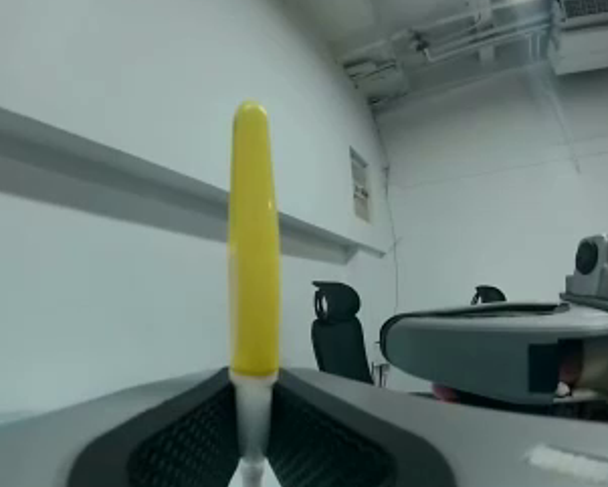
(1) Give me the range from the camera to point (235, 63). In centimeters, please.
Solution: 124.5
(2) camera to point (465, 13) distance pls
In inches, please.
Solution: 75.1
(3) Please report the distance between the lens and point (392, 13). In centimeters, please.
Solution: 219.1
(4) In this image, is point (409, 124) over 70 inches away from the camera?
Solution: yes
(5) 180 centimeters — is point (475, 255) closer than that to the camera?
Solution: no
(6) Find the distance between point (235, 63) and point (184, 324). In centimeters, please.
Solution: 117.4
